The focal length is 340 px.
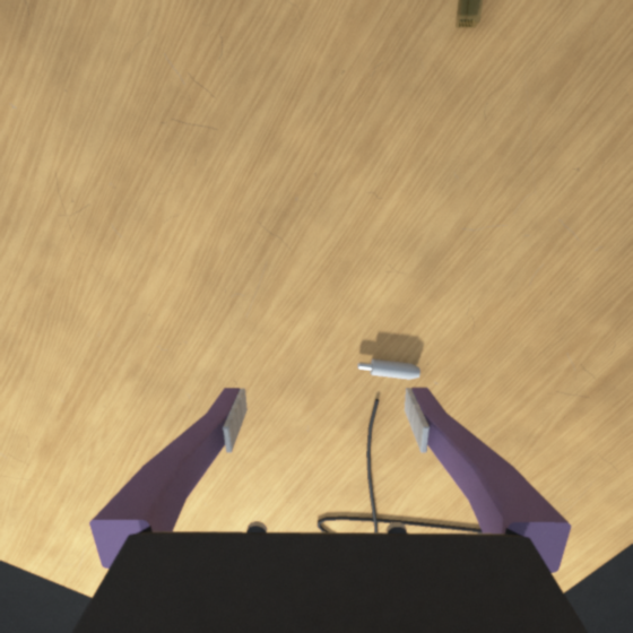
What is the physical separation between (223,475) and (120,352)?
0.14 meters

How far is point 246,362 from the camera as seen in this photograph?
0.28 m

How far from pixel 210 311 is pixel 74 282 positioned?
0.10 meters

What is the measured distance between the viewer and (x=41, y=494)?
325mm

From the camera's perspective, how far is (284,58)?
0.684 ft

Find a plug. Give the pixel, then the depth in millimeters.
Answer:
[391,369], 265 millimeters

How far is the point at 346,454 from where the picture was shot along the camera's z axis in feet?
1.01

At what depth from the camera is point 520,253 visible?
24.6 centimetres

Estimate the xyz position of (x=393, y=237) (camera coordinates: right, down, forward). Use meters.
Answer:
(0.055, -0.055, 0.243)

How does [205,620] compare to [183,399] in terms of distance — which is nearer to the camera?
[205,620]

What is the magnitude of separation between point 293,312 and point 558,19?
0.24 m

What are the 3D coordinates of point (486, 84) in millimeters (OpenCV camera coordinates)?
(105, -143, 212)

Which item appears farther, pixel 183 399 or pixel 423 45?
pixel 183 399

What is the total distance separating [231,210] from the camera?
238 mm

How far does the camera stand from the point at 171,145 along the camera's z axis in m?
0.23

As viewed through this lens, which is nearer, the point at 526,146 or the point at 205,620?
the point at 205,620

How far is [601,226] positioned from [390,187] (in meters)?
0.15

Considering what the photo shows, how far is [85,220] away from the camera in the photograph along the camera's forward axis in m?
0.24
